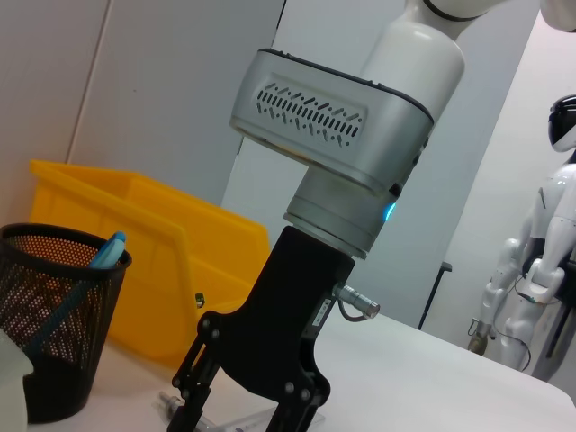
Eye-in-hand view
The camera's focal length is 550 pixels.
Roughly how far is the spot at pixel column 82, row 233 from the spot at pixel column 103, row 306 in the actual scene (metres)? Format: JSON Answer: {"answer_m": 0.071}
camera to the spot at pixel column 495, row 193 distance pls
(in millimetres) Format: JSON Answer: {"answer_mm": 2424}
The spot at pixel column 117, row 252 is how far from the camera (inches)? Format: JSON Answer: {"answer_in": 13.9}
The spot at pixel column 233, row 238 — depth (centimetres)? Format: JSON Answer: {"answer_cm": 56.1}
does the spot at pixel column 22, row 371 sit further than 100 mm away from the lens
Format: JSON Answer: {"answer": true}
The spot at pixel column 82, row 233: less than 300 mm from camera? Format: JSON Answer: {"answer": false}
